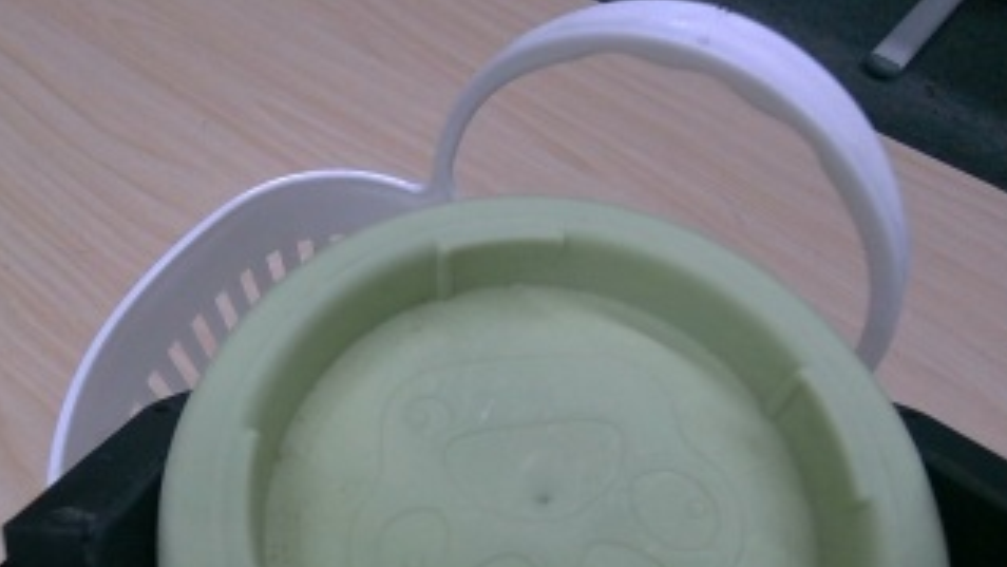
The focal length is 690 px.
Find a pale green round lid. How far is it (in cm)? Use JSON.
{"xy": [549, 524], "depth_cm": 7.1}
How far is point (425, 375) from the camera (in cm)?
7.9
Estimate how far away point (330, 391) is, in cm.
7.8
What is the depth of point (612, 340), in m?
0.082
